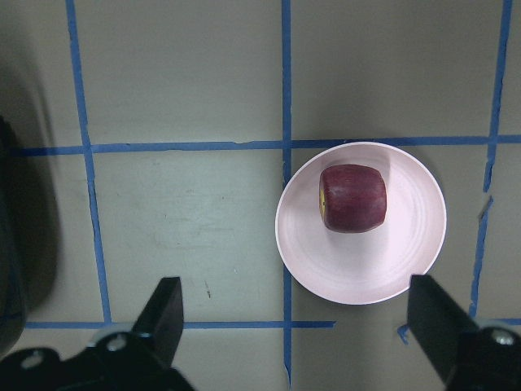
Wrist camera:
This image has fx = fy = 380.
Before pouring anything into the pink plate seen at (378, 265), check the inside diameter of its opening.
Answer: approx. 0.190 meters
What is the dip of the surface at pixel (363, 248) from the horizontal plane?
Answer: approx. 1°
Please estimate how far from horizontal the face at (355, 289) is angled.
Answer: approx. 41°
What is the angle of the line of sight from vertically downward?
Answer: approx. 14°
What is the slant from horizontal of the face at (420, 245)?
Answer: approx. 37°
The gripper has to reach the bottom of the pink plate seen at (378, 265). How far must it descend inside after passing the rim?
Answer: approx. 0.025 meters
